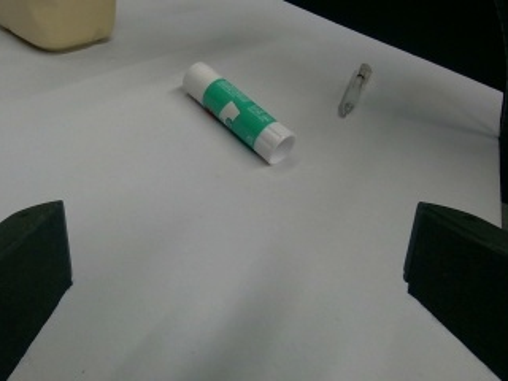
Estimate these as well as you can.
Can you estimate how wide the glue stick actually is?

Roughly 24 millimetres

